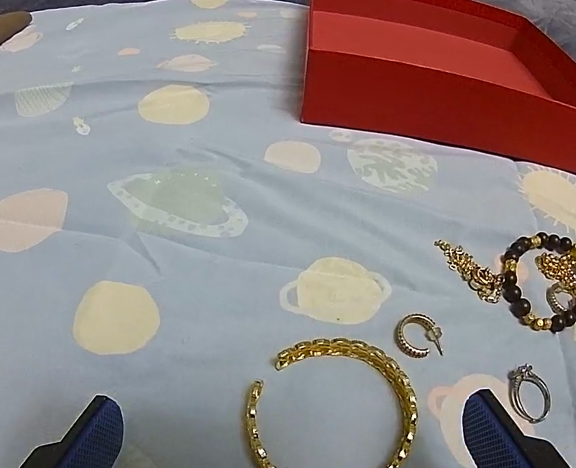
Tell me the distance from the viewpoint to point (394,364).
146 mm
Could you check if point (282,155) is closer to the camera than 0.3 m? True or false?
true
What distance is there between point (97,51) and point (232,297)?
277 mm
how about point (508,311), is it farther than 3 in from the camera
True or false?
true
